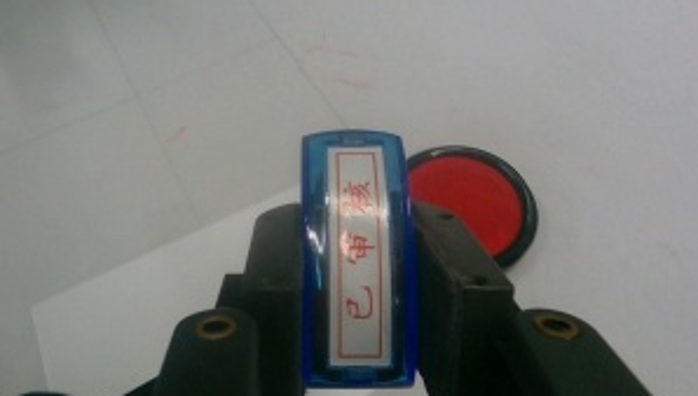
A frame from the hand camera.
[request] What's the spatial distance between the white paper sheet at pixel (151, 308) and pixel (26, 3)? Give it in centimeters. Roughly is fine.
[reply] 25
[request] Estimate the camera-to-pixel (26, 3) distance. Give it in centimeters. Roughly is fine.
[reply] 34
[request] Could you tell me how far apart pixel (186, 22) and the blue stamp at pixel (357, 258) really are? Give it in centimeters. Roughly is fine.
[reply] 28
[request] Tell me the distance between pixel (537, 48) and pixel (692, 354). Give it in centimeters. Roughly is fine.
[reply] 18
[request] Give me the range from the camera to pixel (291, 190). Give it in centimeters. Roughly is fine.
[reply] 25
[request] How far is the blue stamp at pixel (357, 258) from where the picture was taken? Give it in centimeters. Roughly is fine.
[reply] 9
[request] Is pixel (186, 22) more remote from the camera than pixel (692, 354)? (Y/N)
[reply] Y
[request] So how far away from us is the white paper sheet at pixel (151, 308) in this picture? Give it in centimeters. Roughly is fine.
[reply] 22
